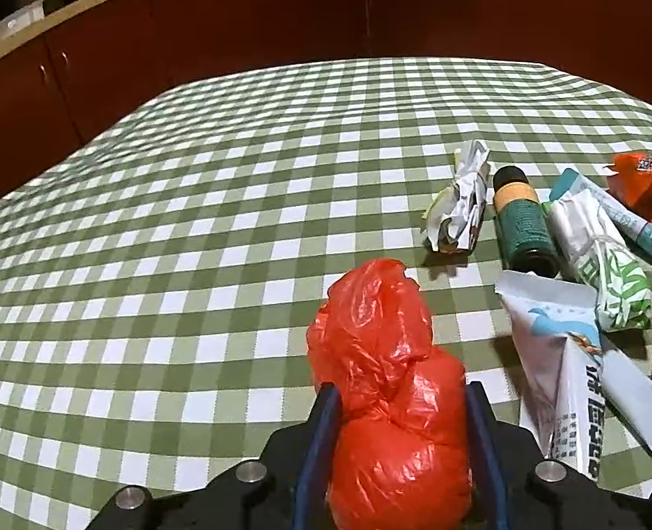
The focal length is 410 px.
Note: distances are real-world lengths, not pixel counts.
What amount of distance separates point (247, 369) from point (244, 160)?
176 mm

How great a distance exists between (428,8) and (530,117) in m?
1.680

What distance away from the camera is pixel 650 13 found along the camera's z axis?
968 mm

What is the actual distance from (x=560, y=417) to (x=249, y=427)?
11.3 cm

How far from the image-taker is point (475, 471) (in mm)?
86

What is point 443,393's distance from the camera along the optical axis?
4.13 inches

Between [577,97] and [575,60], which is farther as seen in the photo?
[575,60]

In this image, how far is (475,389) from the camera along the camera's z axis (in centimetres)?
10.6

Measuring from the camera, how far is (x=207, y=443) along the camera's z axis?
14.8cm

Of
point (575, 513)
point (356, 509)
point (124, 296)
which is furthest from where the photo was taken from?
point (124, 296)

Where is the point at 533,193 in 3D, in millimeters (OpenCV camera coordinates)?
(101, -38, 185)

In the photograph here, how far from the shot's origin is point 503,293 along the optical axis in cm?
14.1

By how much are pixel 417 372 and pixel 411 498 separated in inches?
1.43

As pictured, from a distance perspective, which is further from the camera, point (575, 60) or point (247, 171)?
point (575, 60)

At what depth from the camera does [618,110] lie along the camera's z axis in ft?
0.920

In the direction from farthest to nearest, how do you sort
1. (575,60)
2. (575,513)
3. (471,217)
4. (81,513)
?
(575,60), (471,217), (81,513), (575,513)

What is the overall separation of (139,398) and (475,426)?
147mm

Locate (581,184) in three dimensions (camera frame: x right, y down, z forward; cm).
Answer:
(13.9, -4.8, 19.5)

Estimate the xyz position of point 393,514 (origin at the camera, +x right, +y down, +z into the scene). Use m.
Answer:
(0.014, 0.060, 0.086)

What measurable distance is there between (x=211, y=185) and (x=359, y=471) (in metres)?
0.231

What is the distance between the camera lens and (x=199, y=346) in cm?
18.3

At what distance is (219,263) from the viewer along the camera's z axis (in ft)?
0.717
